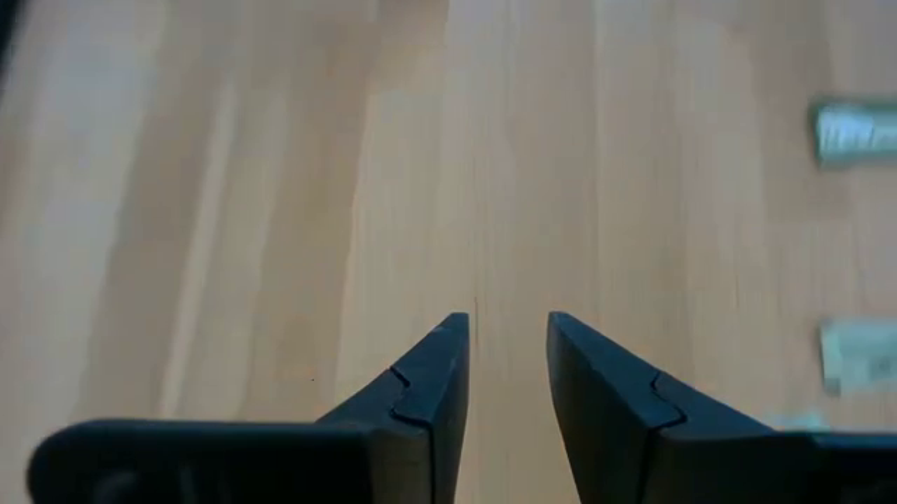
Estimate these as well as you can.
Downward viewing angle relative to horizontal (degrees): 75 deg
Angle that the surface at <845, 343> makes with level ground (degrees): 2 deg
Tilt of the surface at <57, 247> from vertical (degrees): 90 deg
